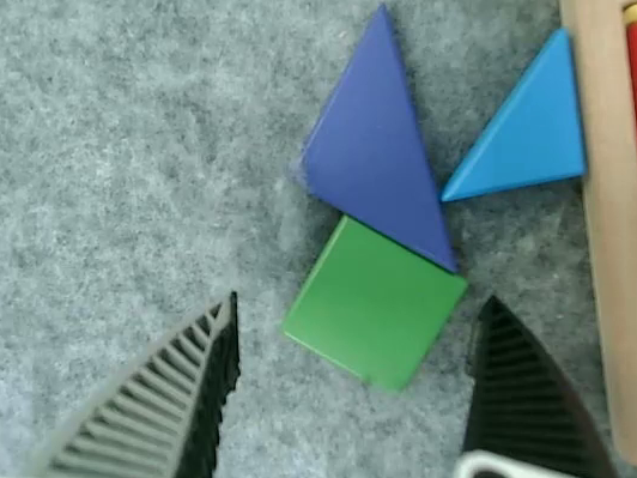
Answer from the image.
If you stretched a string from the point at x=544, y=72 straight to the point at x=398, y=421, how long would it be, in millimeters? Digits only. 96
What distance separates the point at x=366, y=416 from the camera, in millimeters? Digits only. 150
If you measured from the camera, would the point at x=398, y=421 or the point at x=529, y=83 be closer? point at x=529, y=83
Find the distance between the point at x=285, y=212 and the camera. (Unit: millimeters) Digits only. 143
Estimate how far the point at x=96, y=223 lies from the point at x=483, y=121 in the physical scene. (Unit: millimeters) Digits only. 106
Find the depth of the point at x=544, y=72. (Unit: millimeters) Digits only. 129
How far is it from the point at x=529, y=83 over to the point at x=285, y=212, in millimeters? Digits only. 67
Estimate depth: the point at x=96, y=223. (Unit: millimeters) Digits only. 147
